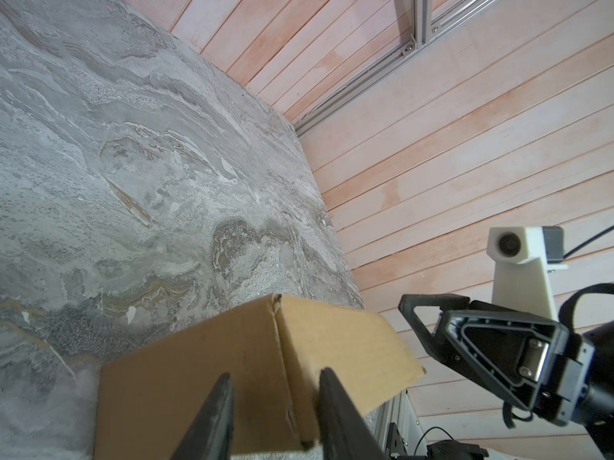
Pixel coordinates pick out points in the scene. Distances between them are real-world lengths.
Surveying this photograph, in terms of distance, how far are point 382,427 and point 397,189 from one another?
52.9cm

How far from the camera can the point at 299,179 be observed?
2.102 feet

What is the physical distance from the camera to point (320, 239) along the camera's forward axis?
612 millimetres

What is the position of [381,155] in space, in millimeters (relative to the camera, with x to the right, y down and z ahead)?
(201, -195, 755)

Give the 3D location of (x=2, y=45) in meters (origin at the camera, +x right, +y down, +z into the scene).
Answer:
(-0.232, -0.133, 0.172)

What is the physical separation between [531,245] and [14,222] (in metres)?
0.390

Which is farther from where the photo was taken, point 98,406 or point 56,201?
point 56,201

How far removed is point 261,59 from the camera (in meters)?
0.525

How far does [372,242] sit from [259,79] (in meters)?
0.499

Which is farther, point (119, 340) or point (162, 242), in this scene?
point (162, 242)

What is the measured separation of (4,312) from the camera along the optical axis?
12.5 cm

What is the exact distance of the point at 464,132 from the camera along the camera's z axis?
26.99 inches

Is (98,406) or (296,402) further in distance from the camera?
(98,406)

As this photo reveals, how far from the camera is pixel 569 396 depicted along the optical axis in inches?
8.11

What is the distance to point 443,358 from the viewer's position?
253mm

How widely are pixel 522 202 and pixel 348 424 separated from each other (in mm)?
767

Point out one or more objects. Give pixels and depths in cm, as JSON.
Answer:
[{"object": "cardboard", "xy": [193, 378], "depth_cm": 11.2}]

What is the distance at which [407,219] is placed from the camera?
2.436ft
